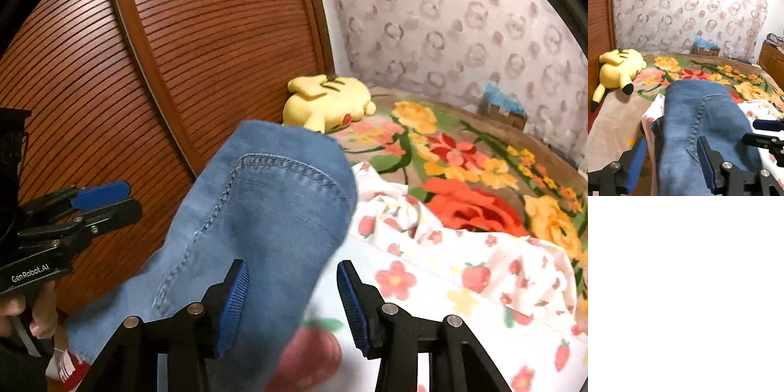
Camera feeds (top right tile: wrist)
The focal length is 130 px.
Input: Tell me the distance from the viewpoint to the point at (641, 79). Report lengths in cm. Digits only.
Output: 79
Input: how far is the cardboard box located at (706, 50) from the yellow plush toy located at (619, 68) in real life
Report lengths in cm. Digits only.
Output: 130
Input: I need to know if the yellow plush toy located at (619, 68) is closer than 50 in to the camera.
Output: yes
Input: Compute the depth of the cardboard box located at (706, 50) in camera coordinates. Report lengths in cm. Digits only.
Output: 167
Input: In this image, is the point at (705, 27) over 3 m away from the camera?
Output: no
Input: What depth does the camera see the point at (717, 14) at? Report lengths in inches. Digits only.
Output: 62
